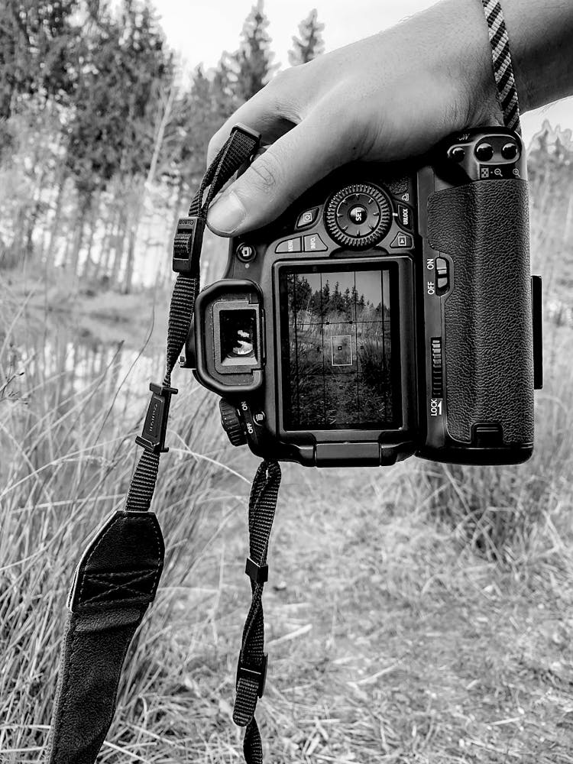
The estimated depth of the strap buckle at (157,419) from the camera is 408 mm.
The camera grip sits 409 mm from the camera.
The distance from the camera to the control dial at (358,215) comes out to 405 mm.
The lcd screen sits 405 mm from the camera.
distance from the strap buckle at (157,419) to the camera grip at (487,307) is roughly 141 mm
